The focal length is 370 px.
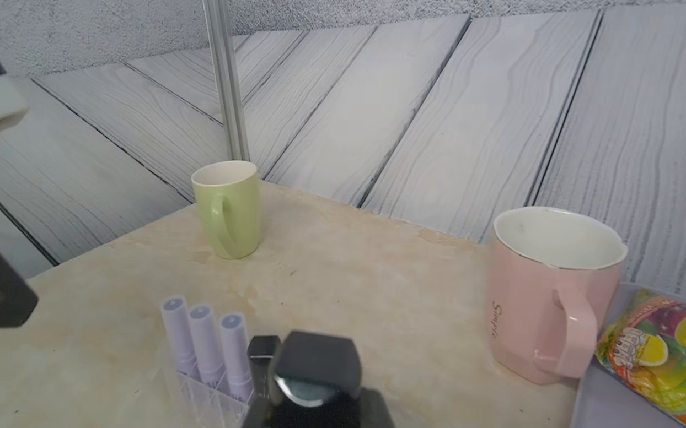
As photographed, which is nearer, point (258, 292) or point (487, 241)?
point (258, 292)

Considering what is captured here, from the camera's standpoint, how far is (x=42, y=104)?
0.444 meters

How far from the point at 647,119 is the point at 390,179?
0.905ft

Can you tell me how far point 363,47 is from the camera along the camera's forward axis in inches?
19.86

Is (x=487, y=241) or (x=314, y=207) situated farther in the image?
(x=314, y=207)

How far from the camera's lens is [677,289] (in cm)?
39.7

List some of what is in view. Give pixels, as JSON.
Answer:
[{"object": "black lipstick", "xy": [263, 350]}]

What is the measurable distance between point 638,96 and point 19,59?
2.245ft

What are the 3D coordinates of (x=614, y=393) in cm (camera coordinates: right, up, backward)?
(18.8, -11.6, -28.8)

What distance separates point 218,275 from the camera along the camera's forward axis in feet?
1.368

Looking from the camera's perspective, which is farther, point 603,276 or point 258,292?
point 258,292

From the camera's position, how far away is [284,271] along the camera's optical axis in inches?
16.54

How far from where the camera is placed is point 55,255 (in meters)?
0.495

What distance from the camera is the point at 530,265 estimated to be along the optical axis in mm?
259

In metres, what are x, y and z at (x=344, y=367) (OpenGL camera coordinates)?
(0.000, -0.031, -0.083)

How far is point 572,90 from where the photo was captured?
0.398 m

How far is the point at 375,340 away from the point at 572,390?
0.477 ft

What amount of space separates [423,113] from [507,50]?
112 millimetres
